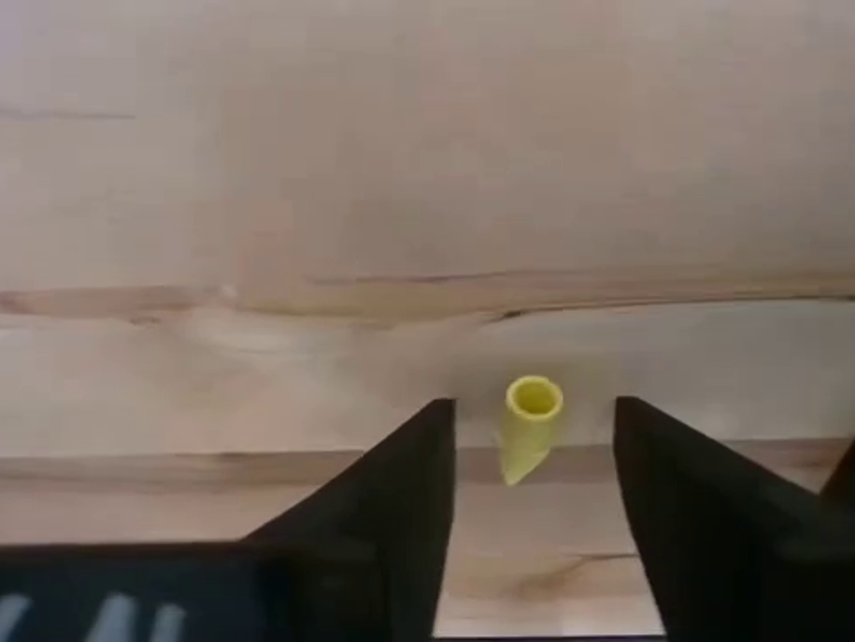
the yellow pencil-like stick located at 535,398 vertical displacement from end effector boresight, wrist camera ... 0.1 in up
